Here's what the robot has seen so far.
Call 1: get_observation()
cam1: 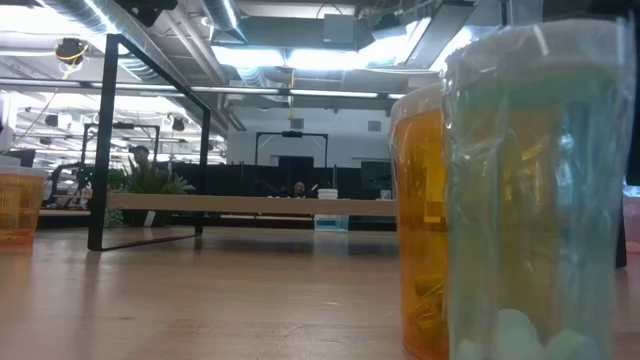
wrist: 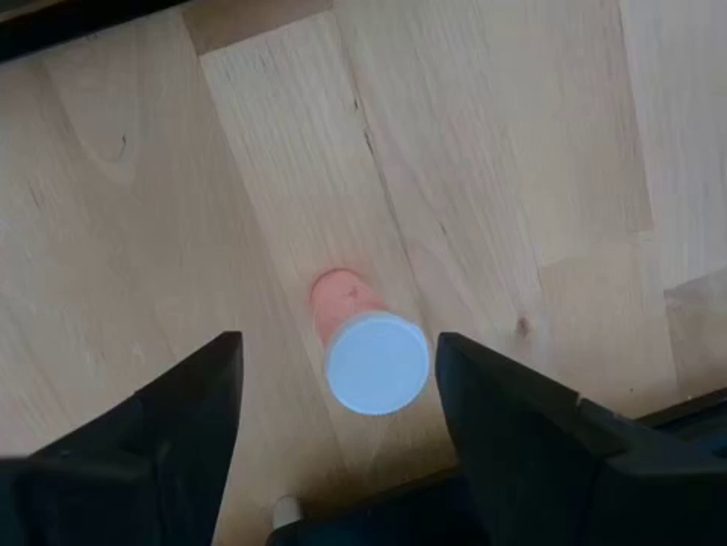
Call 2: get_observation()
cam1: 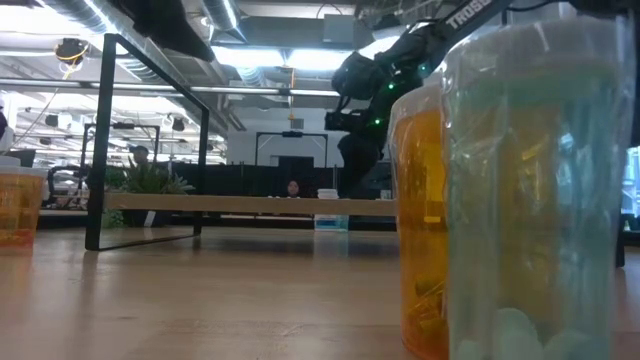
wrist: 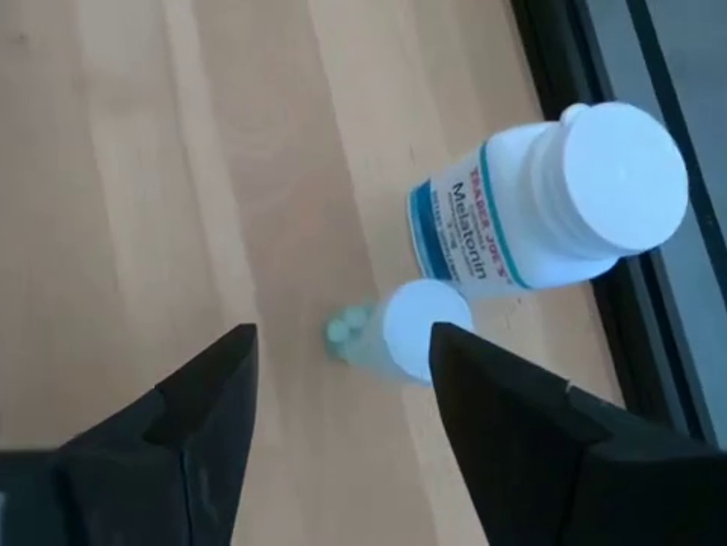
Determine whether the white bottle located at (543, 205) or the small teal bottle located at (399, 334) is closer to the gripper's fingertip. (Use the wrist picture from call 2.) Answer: the small teal bottle
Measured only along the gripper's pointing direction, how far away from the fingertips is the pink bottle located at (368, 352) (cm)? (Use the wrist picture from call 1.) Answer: 1.4 cm
